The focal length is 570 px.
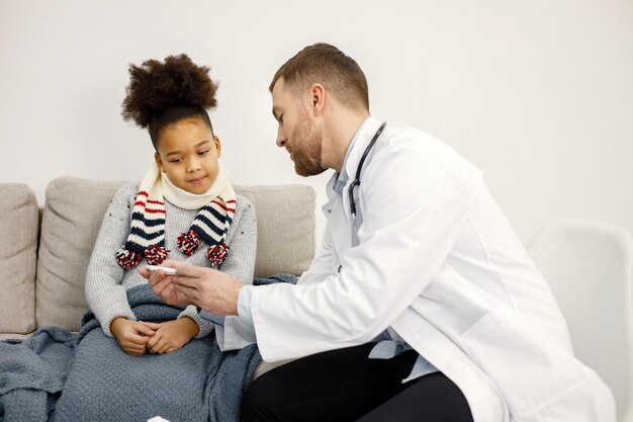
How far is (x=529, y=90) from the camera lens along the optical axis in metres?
2.42

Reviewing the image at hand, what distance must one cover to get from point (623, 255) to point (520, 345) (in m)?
0.38

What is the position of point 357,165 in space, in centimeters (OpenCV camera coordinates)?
(10, -11, 134)

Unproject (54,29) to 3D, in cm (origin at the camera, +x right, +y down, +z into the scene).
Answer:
(-102, -70, 223)

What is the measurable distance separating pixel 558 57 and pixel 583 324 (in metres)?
1.48

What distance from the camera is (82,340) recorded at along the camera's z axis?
159 centimetres

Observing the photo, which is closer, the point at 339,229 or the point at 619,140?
the point at 339,229

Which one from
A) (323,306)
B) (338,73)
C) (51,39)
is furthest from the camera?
(51,39)

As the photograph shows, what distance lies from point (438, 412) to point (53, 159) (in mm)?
1845

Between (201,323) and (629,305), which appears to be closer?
(629,305)

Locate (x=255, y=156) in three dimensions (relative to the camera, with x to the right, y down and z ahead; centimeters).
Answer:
(-25, -22, 236)

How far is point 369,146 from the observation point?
4.41 feet

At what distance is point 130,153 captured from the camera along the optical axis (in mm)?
2293

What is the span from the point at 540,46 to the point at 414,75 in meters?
0.54

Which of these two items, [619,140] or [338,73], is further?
[619,140]

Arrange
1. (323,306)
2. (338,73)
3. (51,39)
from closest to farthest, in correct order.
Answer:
1. (323,306)
2. (338,73)
3. (51,39)

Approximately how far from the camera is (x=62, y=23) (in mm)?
2232

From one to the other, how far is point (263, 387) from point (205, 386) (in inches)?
8.7

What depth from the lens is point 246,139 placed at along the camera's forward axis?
235 cm

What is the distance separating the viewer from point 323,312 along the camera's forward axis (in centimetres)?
113

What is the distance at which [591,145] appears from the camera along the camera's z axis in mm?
2438

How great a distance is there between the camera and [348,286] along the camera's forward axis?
112 cm

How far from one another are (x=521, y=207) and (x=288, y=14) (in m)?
1.28
